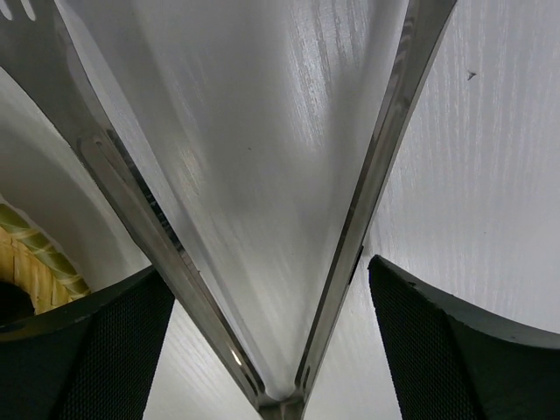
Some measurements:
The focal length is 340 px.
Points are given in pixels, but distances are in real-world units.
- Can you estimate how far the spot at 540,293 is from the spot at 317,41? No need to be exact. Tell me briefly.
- About 17 centimeters, straight-line.
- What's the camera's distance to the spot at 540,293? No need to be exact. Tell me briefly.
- About 17 centimeters.
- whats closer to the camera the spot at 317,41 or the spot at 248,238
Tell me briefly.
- The spot at 317,41.
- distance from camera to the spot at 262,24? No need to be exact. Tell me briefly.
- About 10 centimeters.
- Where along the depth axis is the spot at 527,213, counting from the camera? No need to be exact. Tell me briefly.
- Looks like 14 centimeters.
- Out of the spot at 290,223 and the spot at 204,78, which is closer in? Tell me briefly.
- It looks like the spot at 204,78 is nearer.
